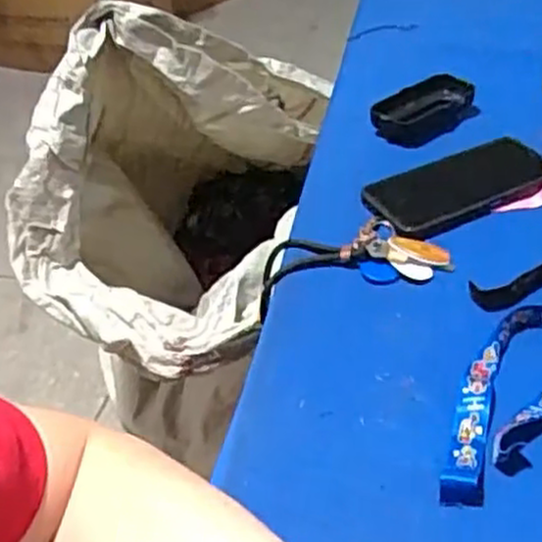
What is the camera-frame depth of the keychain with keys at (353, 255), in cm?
57.0
